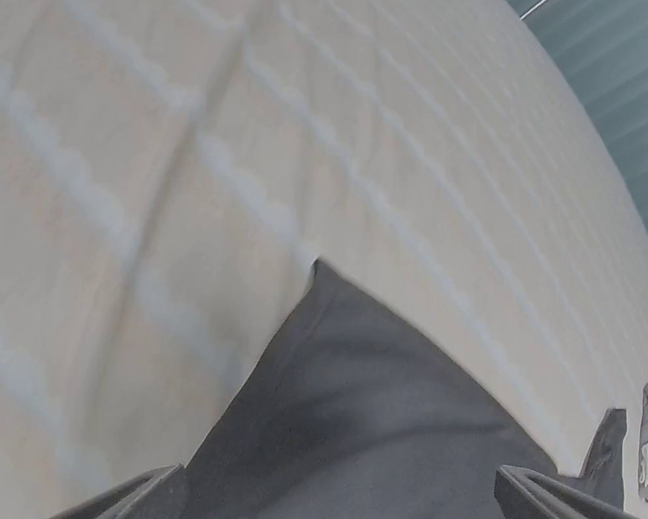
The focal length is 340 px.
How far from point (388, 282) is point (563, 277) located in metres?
0.294

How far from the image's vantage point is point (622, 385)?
40.3 cm

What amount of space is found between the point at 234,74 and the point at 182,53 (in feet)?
0.127

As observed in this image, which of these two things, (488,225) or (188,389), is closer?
(188,389)

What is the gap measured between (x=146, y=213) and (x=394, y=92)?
9.64 inches

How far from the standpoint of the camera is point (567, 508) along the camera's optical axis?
5.2 cm

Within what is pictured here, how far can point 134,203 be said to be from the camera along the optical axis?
6.22 inches

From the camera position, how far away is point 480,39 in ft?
1.650

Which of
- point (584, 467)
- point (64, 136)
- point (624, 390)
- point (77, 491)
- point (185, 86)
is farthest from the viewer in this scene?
point (624, 390)

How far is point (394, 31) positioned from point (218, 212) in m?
0.319

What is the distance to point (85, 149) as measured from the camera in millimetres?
154

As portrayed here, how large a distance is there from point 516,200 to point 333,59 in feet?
0.808

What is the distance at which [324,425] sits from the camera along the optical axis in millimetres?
161

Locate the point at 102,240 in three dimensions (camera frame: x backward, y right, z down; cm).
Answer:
(-14.5, -10.5, -1.2)

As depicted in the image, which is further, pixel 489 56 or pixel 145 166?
pixel 489 56

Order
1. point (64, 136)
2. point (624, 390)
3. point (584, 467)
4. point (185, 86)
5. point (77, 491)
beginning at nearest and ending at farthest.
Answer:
1. point (77, 491)
2. point (64, 136)
3. point (185, 86)
4. point (584, 467)
5. point (624, 390)

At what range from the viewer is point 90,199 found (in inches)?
5.82

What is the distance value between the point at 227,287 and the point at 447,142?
25.8cm

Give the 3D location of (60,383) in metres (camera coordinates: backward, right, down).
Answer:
(-0.116, -0.114, 0.048)

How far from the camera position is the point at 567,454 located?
0.272 meters

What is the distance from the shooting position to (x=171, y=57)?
19.9cm

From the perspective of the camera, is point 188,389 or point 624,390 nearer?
point 188,389

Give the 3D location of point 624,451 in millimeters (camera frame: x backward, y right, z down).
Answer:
(-361, 482, 286)
